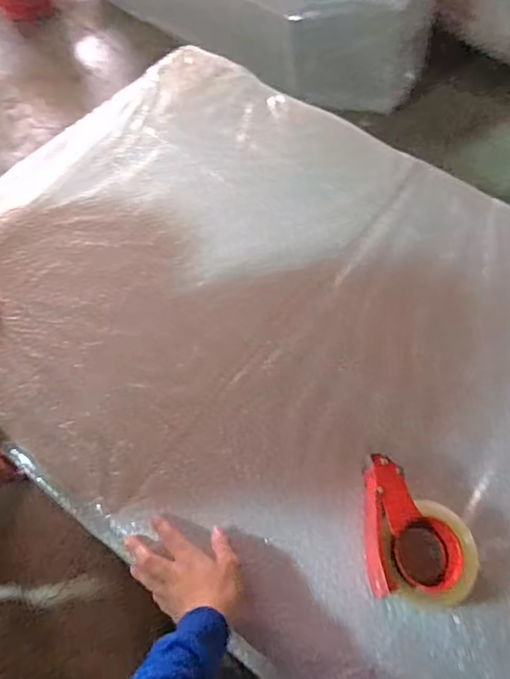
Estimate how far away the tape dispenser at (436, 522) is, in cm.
64.6
